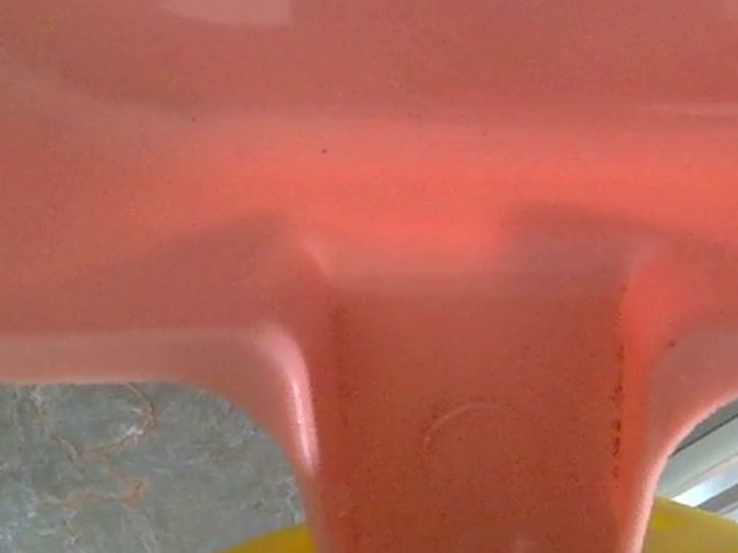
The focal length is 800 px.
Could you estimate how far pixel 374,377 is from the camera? About 2.6 inches.
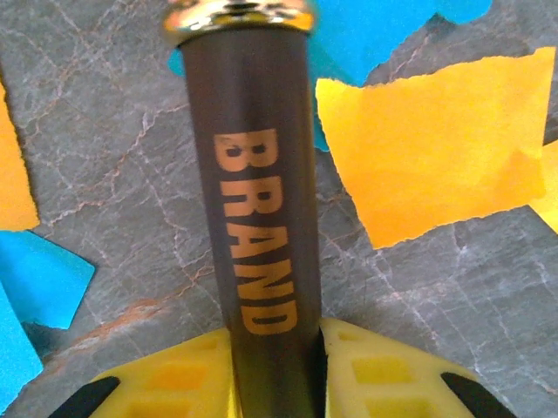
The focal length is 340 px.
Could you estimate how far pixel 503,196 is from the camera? About 3.4 inches.
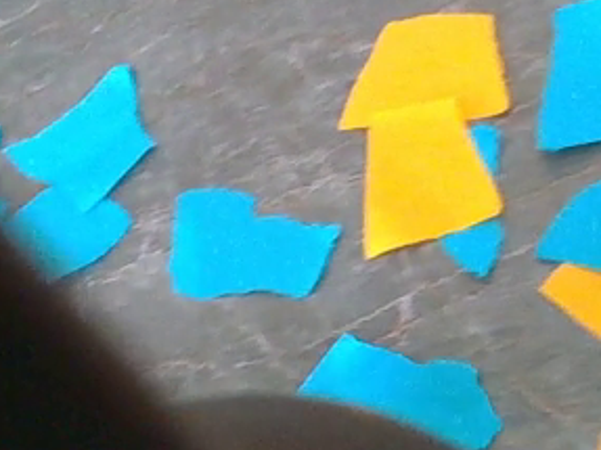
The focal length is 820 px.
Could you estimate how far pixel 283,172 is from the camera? About 13.1 inches.
